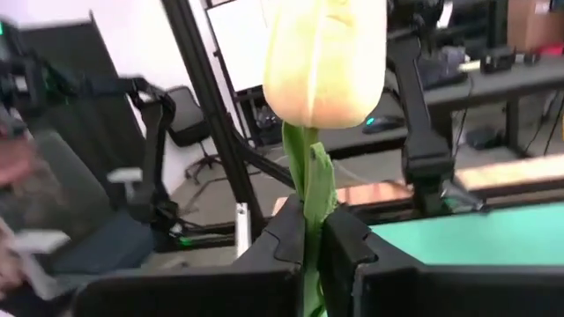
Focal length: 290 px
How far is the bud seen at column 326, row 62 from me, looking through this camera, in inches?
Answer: 3in.
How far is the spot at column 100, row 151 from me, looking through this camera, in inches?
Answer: 78in.
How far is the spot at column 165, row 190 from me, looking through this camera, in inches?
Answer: 27in.
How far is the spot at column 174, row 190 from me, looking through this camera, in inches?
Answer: 135in.
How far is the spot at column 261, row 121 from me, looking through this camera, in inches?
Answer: 139in.
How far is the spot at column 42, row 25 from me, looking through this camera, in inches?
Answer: 75in.
